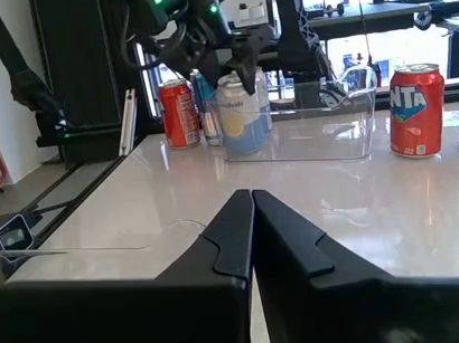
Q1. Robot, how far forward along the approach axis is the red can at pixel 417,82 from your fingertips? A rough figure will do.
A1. 37 cm more.

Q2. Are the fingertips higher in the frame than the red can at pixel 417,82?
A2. No.

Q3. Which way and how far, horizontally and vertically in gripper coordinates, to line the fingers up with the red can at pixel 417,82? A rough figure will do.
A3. Move the gripper 24 cm right and 4 cm down.

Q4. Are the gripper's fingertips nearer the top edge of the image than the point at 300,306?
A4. Yes.

